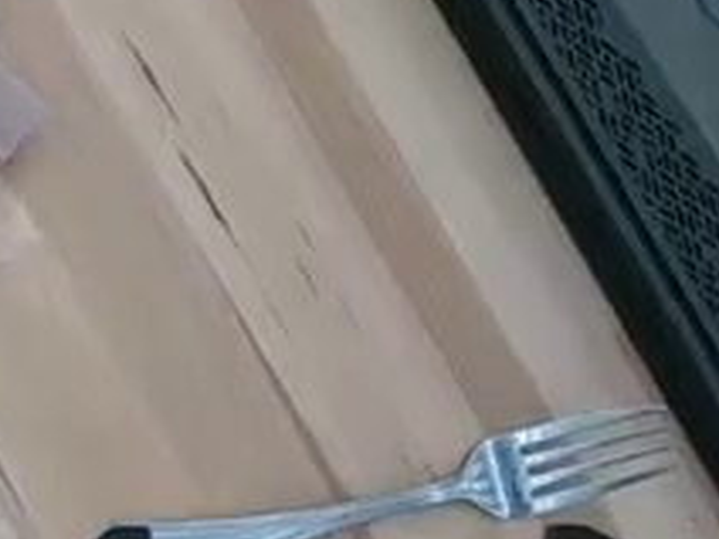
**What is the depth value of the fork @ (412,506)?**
33.3 cm

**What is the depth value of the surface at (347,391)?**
33.7 cm

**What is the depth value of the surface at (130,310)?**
30.6 cm

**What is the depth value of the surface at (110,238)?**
31.0 cm

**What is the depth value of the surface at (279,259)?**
33.9 cm

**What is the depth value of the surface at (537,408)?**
37.7 cm

